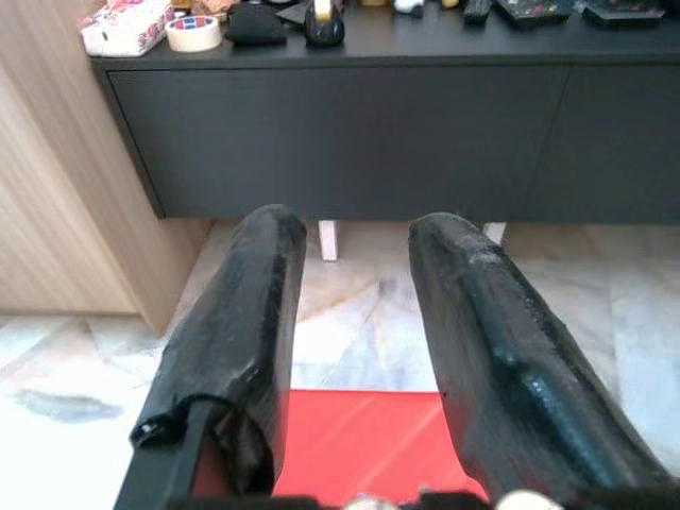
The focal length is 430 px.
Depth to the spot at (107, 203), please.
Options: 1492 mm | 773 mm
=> 773 mm
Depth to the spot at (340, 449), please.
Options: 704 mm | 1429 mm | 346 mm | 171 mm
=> 346 mm
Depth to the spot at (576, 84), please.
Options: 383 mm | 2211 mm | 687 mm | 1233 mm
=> 687 mm
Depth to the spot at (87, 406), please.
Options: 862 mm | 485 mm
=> 862 mm
